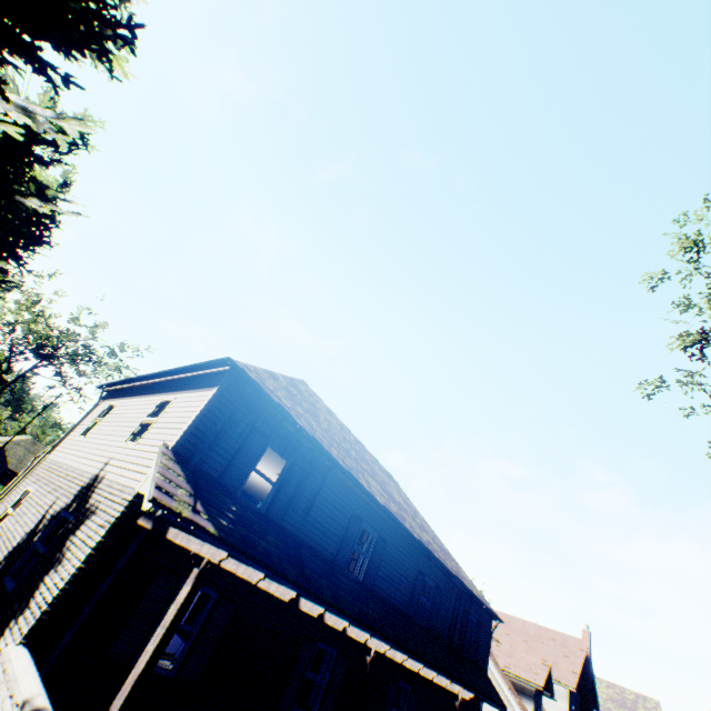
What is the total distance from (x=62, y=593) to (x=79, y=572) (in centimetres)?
35

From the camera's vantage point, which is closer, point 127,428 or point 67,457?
point 127,428

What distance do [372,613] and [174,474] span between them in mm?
7881

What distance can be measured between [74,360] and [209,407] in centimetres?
4522

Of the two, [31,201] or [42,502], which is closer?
[31,201]

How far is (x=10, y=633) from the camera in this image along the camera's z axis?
6152 mm

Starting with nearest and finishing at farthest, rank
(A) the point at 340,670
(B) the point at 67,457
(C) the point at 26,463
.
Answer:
(A) the point at 340,670
(B) the point at 67,457
(C) the point at 26,463

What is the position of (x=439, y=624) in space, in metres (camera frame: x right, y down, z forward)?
(3.61, 11.60, 15.31)

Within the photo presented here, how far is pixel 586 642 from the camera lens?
32812 mm

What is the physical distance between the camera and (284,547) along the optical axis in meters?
9.24

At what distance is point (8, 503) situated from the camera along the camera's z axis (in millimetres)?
11930

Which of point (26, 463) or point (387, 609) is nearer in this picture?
point (387, 609)

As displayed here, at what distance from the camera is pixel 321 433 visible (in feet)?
40.1

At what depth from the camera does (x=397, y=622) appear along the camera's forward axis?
482 inches

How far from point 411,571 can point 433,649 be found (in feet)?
8.98

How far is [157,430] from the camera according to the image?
30.1 ft

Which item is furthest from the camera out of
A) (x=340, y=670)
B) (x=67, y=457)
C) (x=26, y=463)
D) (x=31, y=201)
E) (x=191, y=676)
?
(x=26, y=463)

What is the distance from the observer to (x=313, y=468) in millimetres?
11000

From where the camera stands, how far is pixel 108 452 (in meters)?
10.0

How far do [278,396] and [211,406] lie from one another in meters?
2.18

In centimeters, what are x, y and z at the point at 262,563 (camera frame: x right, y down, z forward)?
(-208, 466, 795)

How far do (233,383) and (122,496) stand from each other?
11.0ft

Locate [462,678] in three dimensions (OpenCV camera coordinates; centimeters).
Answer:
(425, 1279, 1409)
